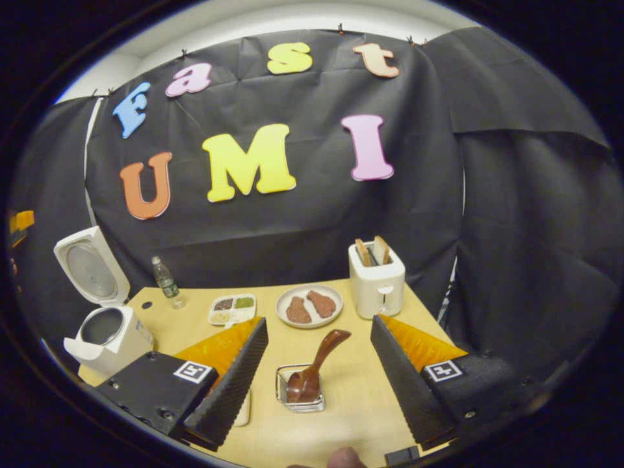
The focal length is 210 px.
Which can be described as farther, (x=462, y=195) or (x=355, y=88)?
(x=462, y=195)

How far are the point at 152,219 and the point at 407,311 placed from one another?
3.538ft

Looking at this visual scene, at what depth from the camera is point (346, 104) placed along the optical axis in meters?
0.700

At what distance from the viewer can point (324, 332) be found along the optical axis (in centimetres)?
49.6

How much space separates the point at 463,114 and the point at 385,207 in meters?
0.655

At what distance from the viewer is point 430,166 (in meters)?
0.749

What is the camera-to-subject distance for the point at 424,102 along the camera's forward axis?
2.176 ft

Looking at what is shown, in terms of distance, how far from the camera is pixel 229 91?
654 millimetres

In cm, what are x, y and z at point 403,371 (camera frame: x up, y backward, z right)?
(-7.3, -7.1, 4.3)

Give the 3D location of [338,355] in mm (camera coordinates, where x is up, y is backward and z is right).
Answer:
(-321, -407, 61)

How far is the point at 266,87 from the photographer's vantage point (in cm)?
66.4

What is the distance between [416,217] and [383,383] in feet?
2.425

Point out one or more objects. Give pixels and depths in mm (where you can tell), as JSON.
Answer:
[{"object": "bottle", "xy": [165, 283], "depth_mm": 585}, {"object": "wooden spoon", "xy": [316, 367], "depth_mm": 279}, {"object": "cooker", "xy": [104, 325]}, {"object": "toaster", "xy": [377, 283], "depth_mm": 464}, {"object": "plate", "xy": [310, 305], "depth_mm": 609}, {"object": "chopstick holder", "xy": [315, 407]}]

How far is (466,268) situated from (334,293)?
676 mm

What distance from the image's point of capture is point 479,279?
2.269 ft

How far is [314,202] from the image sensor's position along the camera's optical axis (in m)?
0.788

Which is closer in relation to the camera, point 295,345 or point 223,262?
point 295,345

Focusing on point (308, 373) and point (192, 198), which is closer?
point (308, 373)
